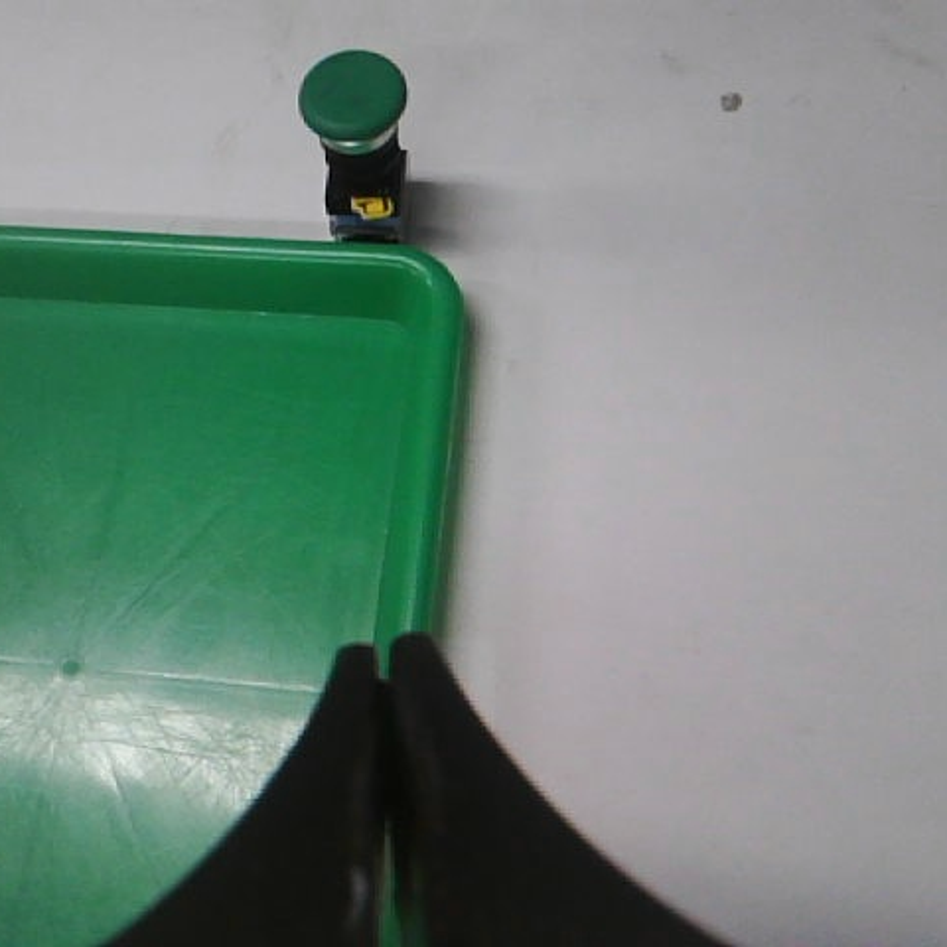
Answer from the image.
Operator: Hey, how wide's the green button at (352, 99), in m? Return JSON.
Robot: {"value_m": 0.04}
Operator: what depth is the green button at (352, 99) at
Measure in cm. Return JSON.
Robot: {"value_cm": 34}
